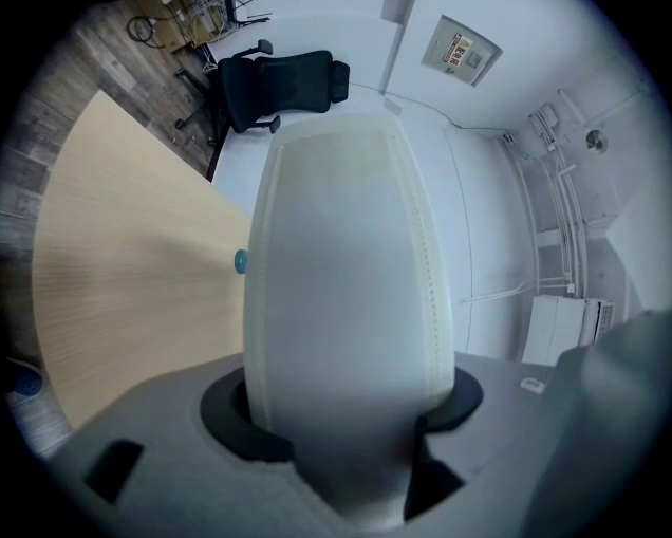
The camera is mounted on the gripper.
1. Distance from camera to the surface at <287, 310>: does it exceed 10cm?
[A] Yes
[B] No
[B] No
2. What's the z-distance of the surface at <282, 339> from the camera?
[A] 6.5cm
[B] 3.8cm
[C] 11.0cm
[A] 6.5cm
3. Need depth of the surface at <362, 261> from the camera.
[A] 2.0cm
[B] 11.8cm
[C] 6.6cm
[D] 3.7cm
[C] 6.6cm
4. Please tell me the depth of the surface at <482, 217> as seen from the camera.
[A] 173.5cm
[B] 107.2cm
[B] 107.2cm
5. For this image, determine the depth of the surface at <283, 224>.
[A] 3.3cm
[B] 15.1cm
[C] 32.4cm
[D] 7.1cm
[D] 7.1cm
